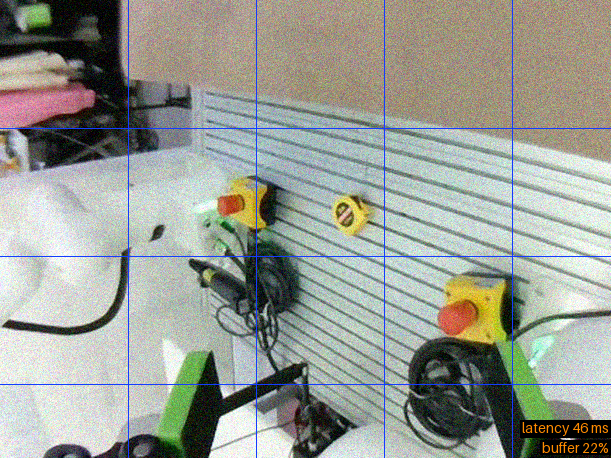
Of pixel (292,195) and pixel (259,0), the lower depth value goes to pixel (259,0).
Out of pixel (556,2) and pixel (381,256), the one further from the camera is pixel (381,256).
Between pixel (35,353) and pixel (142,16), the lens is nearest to pixel (142,16).
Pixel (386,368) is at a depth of 84.1 cm.
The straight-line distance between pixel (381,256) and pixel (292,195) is 21.6 cm.
